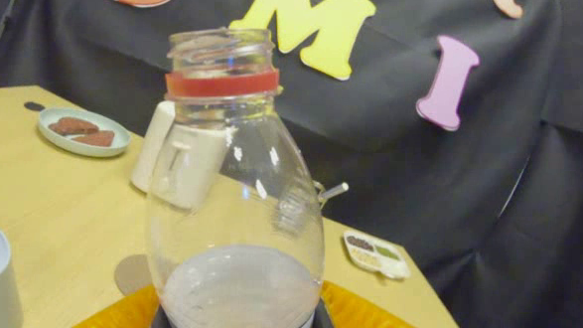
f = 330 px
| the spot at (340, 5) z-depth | 78.9 centimetres |
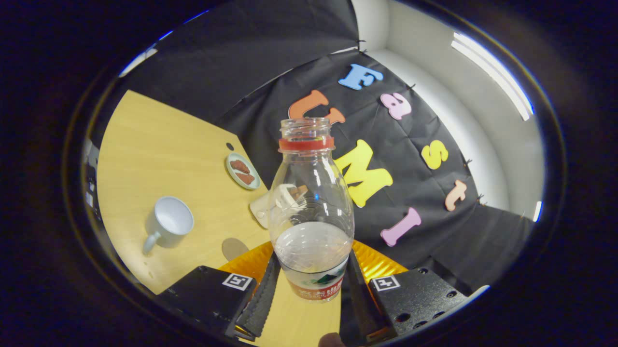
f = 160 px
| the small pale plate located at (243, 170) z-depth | 69.1 centimetres |
